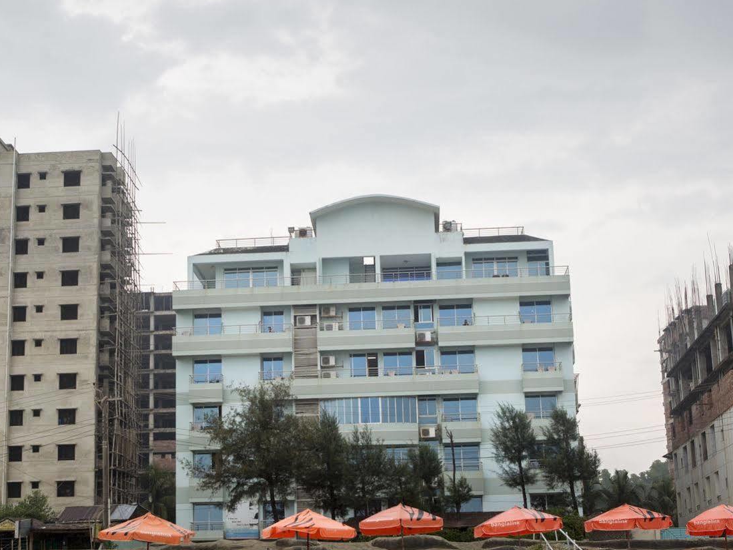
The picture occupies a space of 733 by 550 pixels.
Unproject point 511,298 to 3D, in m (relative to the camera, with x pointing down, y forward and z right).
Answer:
(1.62, 75.02, 9.70)

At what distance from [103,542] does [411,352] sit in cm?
2373

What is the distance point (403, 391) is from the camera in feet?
237

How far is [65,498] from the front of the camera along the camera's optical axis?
78270mm

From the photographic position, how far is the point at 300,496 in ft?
230

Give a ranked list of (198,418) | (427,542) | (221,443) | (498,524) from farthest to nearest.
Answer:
(198,418), (221,443), (427,542), (498,524)

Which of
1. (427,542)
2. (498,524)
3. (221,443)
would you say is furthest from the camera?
(221,443)

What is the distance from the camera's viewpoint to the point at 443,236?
77.8m

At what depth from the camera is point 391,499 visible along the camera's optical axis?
2522 inches

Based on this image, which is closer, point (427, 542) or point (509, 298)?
point (427, 542)

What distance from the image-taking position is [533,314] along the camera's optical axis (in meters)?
75.2

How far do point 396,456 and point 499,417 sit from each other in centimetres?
719

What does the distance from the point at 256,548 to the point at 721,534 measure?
18724 millimetres

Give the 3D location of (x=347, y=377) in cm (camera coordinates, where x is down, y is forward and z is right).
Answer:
(684, 7337, -126)

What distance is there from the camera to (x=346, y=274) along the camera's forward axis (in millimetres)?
78280

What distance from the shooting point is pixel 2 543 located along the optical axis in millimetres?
67049

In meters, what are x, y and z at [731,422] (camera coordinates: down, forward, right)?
(9.04, 68.65, 22.19)

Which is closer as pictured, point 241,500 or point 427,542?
point 427,542

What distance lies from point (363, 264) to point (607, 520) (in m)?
46.7

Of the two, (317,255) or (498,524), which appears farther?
(317,255)

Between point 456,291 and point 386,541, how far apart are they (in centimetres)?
2881

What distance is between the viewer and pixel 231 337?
7392cm

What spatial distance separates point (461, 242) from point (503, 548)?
37241 millimetres
